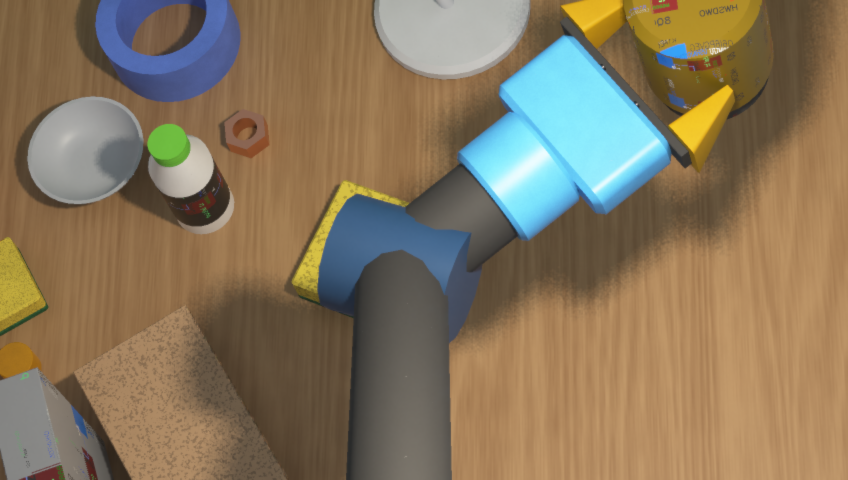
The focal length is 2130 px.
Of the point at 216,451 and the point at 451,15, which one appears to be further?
the point at 451,15

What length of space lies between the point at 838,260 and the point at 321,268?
18.76 inches

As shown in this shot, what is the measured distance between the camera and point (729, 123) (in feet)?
5.46

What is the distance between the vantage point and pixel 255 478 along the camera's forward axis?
1.56 m

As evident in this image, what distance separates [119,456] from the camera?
158.2cm

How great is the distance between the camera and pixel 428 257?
4.241 ft

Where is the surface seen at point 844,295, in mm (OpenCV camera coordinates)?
(314, 41, 1592)

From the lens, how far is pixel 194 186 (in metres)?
1.62

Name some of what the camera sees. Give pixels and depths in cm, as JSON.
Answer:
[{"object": "bowl", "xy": [85, 150], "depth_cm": 173.6}]

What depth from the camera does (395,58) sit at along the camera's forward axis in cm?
172.1

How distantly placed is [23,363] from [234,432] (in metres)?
0.19

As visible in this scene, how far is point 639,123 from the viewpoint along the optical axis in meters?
1.31

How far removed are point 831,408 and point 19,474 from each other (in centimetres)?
58.5

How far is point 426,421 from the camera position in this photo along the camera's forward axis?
1.16 m

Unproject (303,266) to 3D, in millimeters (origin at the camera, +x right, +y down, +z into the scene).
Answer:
(-93, 20, 1635)

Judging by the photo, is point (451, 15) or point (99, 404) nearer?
point (99, 404)

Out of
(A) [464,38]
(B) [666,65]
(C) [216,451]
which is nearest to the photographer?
(B) [666,65]

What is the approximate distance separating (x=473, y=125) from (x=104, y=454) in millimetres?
388
